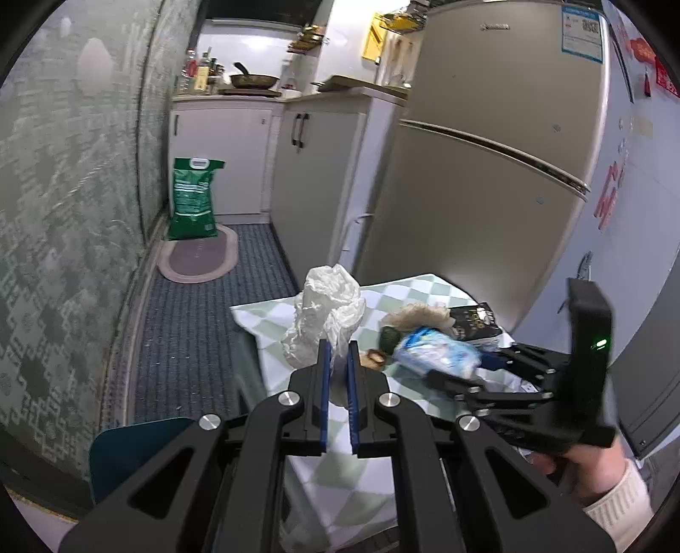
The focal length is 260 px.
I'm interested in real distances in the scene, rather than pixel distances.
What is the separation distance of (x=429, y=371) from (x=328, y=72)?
1465 mm

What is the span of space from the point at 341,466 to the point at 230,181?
55.67 inches

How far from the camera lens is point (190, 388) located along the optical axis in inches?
23.19

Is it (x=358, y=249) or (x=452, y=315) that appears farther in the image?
(x=358, y=249)

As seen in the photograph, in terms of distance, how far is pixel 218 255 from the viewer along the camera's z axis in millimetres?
1126

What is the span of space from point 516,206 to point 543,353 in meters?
0.192

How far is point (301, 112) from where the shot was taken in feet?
2.851

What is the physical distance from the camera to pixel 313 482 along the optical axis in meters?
0.131

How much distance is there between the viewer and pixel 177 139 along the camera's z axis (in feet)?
3.222

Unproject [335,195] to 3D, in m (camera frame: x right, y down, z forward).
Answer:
(-0.004, -0.215, 0.629)

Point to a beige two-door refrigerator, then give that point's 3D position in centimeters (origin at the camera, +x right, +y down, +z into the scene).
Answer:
(480,170), at (21.0, -16.3, 31.7)

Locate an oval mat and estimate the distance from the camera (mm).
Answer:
(199, 257), 1082 mm

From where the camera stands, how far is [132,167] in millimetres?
606

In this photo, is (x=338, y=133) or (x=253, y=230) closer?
(x=338, y=133)

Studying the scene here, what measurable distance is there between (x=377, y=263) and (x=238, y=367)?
16.33 inches

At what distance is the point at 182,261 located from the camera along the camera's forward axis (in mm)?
1024

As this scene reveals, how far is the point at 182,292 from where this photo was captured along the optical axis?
0.876 meters

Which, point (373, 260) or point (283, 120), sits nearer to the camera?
point (373, 260)

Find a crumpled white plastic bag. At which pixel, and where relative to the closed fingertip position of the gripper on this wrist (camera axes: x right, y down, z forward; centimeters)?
(325,317), offset (-0.6, -1.5, 1.2)

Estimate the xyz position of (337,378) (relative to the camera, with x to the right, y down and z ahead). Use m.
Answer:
(0.000, 0.048, 0.123)
